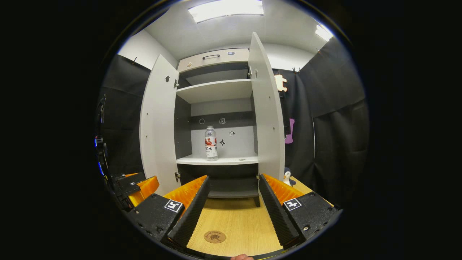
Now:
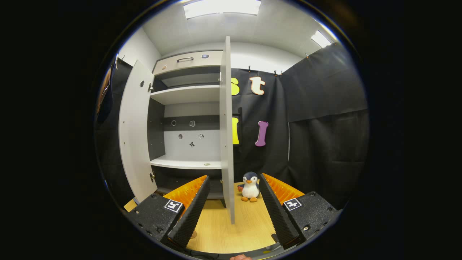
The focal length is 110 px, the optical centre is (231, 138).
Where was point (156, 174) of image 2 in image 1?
[181, 173]
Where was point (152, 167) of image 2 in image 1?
[178, 165]
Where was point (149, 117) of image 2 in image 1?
[175, 113]
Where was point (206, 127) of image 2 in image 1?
[237, 124]
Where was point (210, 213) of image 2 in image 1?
[241, 213]
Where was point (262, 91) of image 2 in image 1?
[285, 88]
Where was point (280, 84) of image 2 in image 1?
[300, 80]
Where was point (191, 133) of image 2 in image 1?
[220, 131]
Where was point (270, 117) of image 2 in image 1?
[296, 113]
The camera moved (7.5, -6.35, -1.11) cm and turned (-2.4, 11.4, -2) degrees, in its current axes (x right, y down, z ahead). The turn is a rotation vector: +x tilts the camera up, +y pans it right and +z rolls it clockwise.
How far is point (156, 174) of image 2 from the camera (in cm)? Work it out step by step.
In image 1: (181, 173)
Lens distortion: too large to triangulate
Depth ≈ 59.8 cm
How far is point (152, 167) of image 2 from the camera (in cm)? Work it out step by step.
In image 1: (178, 165)
Lens distortion: too large to triangulate
Depth ≈ 56.9 cm
